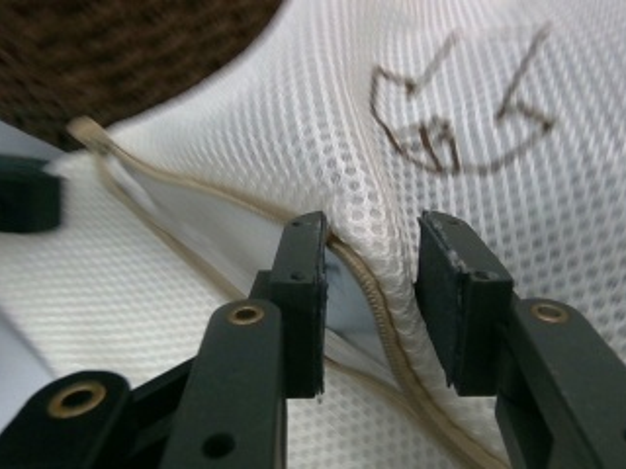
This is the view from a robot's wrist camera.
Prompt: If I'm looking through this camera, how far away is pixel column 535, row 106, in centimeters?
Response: 12.3 centimeters

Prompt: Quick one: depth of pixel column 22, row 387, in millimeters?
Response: 177 millimeters

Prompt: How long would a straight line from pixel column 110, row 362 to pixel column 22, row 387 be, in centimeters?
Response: 4.7 centimeters

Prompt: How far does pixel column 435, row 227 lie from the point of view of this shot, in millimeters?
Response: 88 millimeters

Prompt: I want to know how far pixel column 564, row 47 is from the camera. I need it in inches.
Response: 5.0 inches

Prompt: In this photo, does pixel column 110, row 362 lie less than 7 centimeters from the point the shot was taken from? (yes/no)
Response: no

